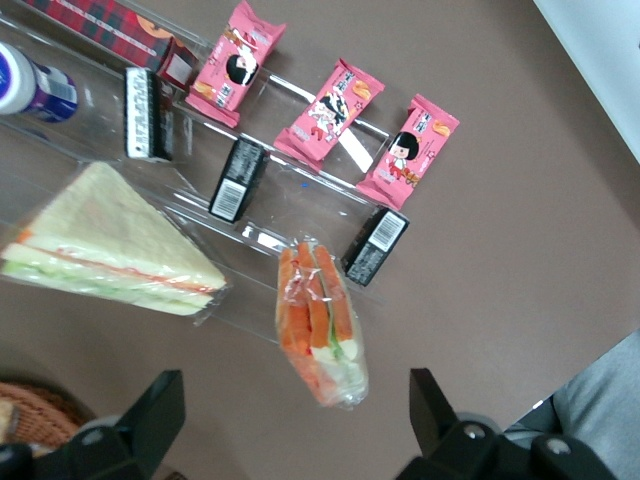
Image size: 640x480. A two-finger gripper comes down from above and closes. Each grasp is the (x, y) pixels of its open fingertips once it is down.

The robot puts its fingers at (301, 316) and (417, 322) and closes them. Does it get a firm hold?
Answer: No

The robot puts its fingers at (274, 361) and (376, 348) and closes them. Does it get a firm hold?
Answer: Yes

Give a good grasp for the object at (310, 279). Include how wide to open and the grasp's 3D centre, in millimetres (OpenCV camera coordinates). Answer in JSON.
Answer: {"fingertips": [[277, 363], [374, 351]], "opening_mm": 70, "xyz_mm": [1, 83, 275]}

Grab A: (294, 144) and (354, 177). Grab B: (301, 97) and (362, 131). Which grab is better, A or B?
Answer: B

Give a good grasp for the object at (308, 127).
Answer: [[305, 99], [352, 137]]

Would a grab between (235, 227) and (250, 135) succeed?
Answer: Yes

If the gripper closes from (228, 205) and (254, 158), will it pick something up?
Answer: No

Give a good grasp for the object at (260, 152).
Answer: [[216, 170], [266, 192]]

